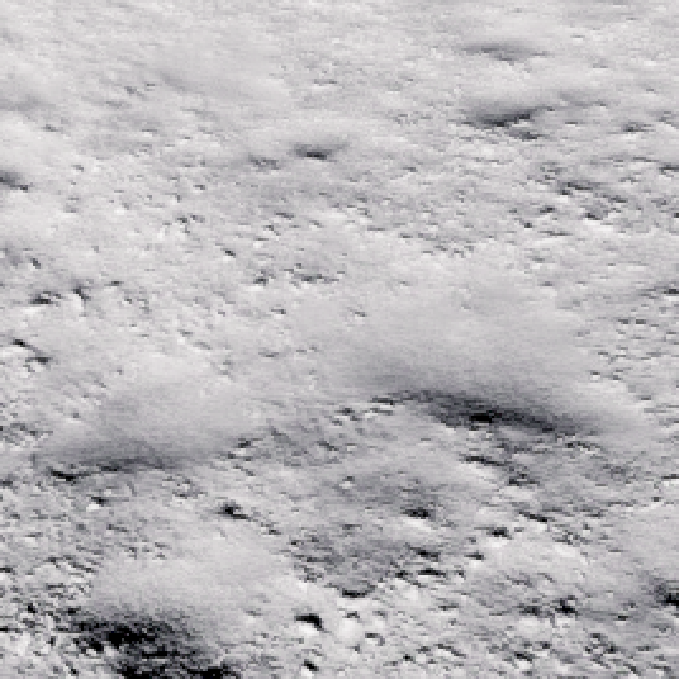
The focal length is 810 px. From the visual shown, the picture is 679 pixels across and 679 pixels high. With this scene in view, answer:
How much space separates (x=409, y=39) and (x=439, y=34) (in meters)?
0.26

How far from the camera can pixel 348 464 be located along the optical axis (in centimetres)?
359

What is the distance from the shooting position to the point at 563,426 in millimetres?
3743

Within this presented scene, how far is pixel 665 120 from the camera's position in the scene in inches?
245

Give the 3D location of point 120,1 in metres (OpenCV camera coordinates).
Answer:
(-2.22, -3.24, 8.59)

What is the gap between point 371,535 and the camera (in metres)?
3.20

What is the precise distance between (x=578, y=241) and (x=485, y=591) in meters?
2.83

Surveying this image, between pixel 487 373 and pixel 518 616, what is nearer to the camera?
pixel 518 616

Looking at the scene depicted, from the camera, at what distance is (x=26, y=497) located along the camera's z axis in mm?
3510

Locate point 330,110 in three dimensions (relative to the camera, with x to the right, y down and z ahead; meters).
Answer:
(-0.11, -1.66, 6.65)

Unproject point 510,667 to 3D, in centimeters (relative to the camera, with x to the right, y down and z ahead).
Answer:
(57, 110, 264)

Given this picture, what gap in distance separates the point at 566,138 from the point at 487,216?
108 cm

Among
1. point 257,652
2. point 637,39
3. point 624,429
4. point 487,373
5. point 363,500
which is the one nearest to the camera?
point 257,652

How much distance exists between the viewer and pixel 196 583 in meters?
3.01

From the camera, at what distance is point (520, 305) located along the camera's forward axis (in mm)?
4686

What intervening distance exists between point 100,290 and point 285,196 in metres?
1.45

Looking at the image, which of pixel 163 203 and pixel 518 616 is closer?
pixel 518 616

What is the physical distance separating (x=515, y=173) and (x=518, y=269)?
107cm

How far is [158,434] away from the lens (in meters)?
3.87

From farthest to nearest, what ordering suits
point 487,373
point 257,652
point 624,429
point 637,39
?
point 637,39
point 487,373
point 624,429
point 257,652

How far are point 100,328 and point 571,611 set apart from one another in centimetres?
298

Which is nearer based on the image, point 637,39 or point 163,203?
point 163,203

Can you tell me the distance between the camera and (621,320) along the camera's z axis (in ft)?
14.7
